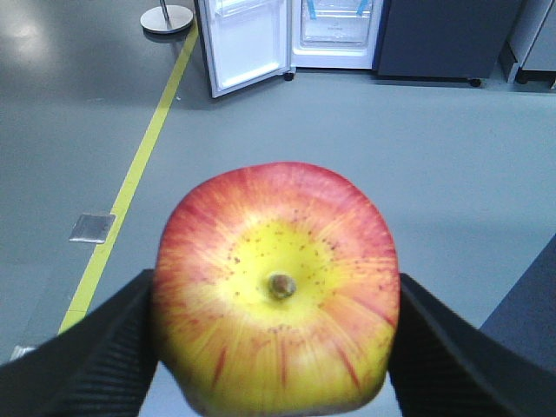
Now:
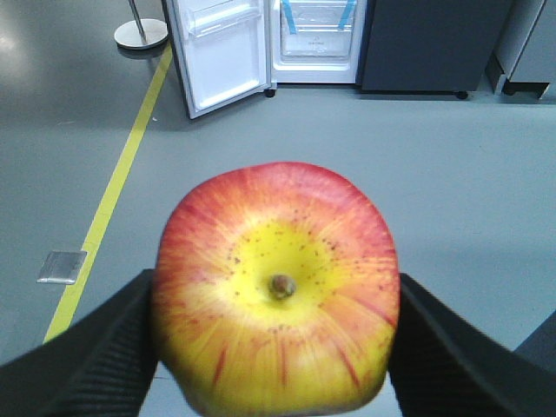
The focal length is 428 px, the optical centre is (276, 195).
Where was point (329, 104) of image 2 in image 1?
[346, 88]
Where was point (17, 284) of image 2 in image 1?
[51, 243]
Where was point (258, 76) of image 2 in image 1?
[278, 59]
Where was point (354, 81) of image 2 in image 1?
[370, 66]
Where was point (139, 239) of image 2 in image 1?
[164, 206]
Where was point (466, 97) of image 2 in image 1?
[479, 85]
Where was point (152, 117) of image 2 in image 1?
[176, 96]
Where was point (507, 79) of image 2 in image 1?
[520, 67]
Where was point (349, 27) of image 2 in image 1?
[368, 13]
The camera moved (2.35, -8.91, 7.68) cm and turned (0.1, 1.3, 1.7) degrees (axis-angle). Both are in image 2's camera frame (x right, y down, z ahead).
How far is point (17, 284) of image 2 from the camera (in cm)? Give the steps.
Match in image 1: (51, 243)
Lens distortion: small
Corrected for the turn = (51, 243) rotated by (-0.1, -1.3, -1.7) degrees = (40, 251)
Shift in y = 251 - 284 = -33 px
Pixels from centre = 251 - 195 = 56 px
Depth = (focal length · move down - pixels from centre · move ahead) / shift = (428 · (-8.91) - 56 · 7.68) / (-33) = (-3813.48 - 430.08) / (-33) = -4243.56 / (-33) = 128.6 cm
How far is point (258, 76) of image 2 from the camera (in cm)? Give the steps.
Match in image 1: (278, 59)
Lens distortion: small
Corrected for the turn = (278, 59) rotated by (-0.1, -1.3, -1.7) degrees = (264, 60)
Shift in y = 60 - 76 = -16 px
Pixels from centre = 60 - 195 = -135 px
Depth = (focal length · move down - pixels from centre · move ahead) / shift = (428 · (-8.91) - (-135) · 7.68) / (-16) = (-3813.48 - (-1036.8)) / (-16) = -2776.68 / (-16) = 173.5 cm
